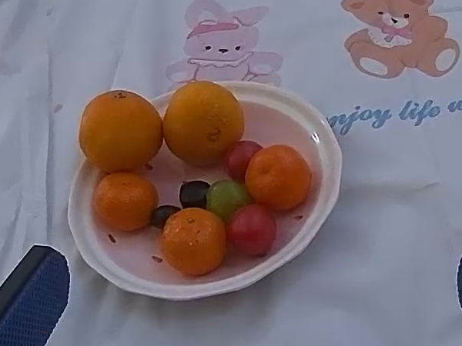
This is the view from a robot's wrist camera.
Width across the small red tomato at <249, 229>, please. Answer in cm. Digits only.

3.0

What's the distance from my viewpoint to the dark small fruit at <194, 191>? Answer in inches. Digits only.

12.9

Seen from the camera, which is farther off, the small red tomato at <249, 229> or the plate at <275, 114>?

plate

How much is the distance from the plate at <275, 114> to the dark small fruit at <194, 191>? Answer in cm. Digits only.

9.1

